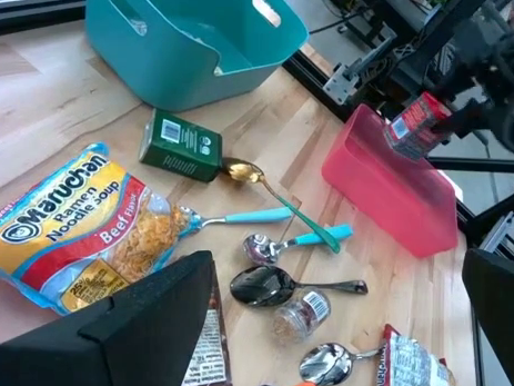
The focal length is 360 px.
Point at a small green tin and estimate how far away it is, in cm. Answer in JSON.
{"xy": [182, 147], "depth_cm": 38.4}
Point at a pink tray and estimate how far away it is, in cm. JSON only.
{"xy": [372, 182], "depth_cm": 54.5}
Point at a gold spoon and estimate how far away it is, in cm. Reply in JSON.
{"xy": [243, 170], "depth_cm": 44.2}
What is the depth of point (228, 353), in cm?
32.3
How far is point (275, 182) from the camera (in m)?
0.50
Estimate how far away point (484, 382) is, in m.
0.54
